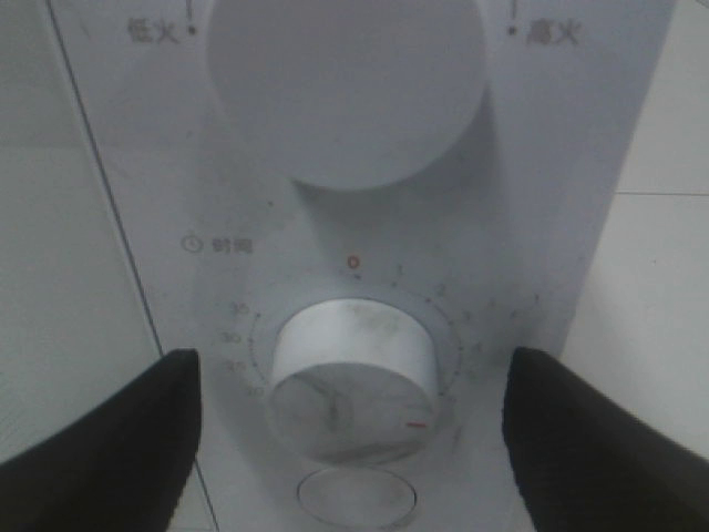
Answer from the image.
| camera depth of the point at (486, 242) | 11 cm. |
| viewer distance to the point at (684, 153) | 43 cm. |
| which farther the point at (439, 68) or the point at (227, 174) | The point at (227, 174). |
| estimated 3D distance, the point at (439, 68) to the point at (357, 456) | 9 cm. |
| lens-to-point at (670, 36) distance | 67 cm. |
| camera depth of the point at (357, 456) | 12 cm. |
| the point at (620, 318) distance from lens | 29 cm. |
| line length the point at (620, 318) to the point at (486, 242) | 22 cm. |
